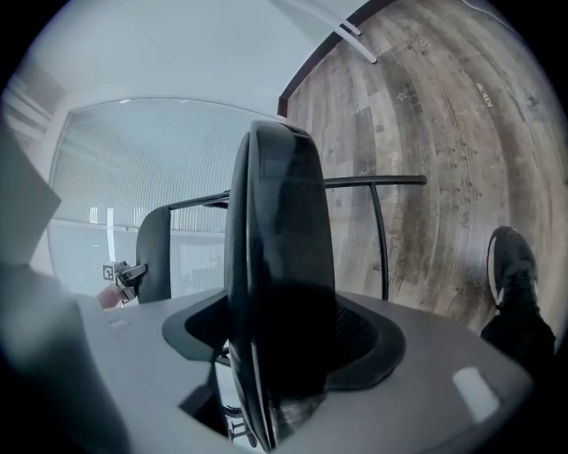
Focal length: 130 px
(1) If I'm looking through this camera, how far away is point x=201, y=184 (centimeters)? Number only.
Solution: 88.1
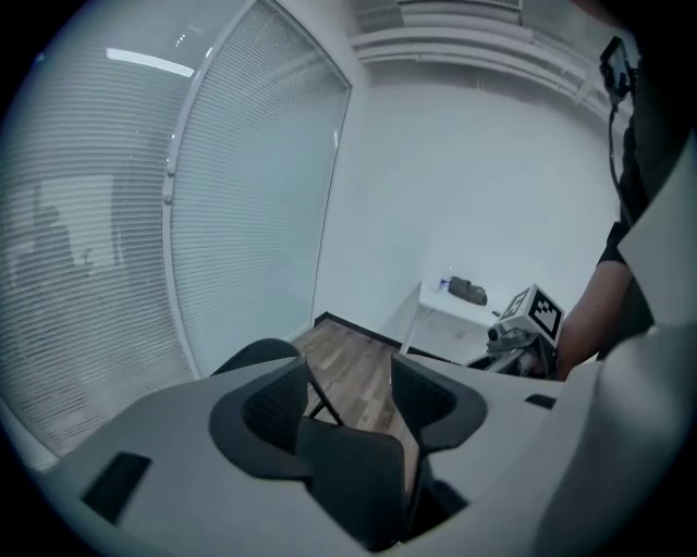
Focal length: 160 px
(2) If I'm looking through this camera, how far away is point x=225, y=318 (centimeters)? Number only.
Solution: 80.1
